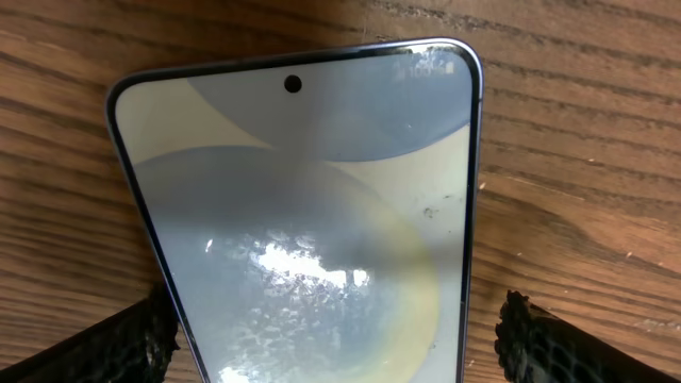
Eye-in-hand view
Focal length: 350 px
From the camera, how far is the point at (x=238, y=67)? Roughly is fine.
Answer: 7 centimeters.
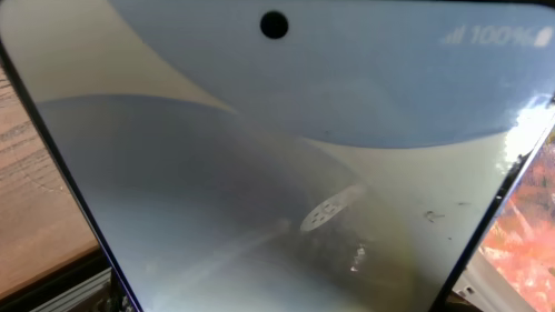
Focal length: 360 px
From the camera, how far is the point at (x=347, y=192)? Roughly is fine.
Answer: 7 centimeters.
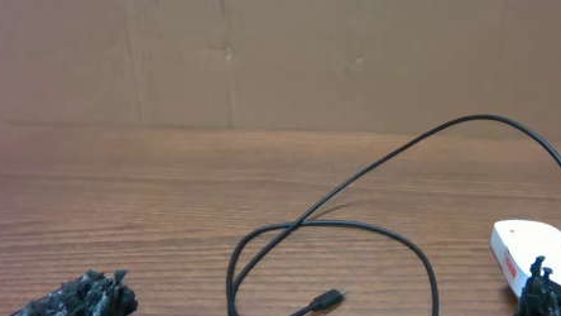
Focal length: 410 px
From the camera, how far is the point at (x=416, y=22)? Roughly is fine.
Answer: 54 centimeters.
